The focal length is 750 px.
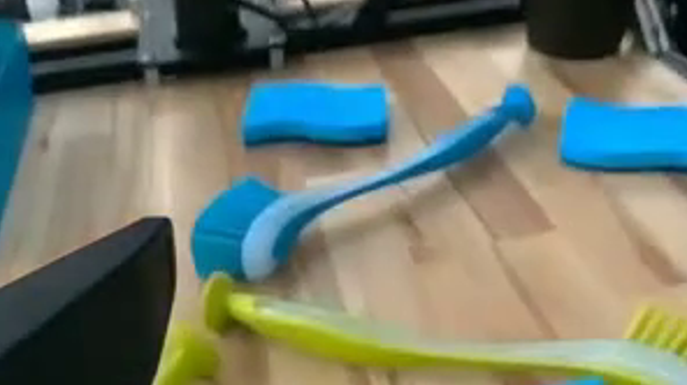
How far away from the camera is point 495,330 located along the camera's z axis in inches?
14.88

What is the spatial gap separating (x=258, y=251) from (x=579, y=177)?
21.6 cm

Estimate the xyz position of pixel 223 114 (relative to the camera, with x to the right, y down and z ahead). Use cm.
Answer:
(-9.4, -6.2, 60.0)

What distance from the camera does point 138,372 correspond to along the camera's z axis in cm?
9.6

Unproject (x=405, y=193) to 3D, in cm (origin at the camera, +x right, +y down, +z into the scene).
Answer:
(4.0, 0.0, 48.6)

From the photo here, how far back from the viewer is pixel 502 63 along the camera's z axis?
0.638 metres

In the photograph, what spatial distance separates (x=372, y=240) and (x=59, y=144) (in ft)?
0.907

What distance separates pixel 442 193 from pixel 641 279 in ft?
0.446

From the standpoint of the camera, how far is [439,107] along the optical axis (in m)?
0.577

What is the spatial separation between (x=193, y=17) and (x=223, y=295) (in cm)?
33.7

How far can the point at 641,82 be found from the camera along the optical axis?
23.21 inches

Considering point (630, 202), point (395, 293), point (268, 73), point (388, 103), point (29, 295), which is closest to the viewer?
point (29, 295)

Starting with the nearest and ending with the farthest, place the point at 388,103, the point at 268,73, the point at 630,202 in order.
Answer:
the point at 630,202 < the point at 388,103 < the point at 268,73

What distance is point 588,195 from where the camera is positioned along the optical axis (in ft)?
1.531

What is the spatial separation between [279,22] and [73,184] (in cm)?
24.2

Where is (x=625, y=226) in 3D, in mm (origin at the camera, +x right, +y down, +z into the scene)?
(166, 20, 436)

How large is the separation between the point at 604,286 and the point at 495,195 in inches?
3.98

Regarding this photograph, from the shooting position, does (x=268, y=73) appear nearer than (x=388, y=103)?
No

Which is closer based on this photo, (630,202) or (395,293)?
(395,293)

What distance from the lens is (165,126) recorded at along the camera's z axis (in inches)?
23.19

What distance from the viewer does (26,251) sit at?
0.468 meters

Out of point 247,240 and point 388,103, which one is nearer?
point 247,240

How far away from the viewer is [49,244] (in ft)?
1.545
